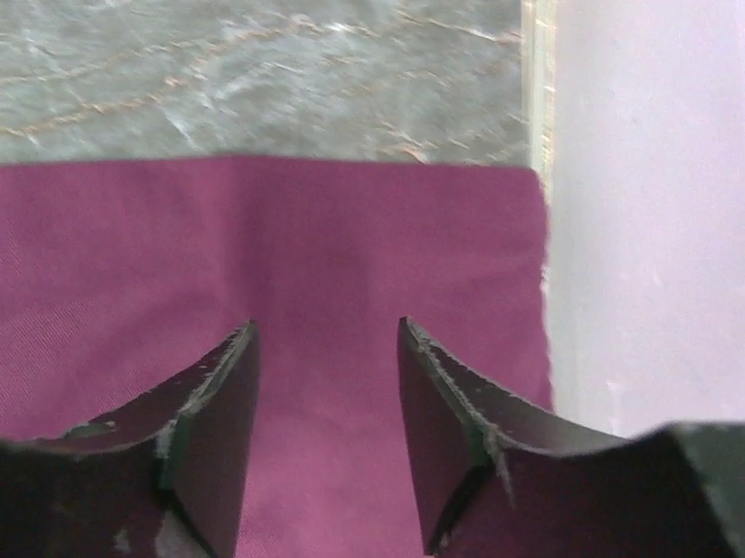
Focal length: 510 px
For alignment with the cloth at (41, 283), would you move the gripper left or right?
Answer:
left
How far past the fingertips, in the pointing direction, is the cloth at (41, 283), in m? A rough figure will do. Number only.
Answer:
0.01
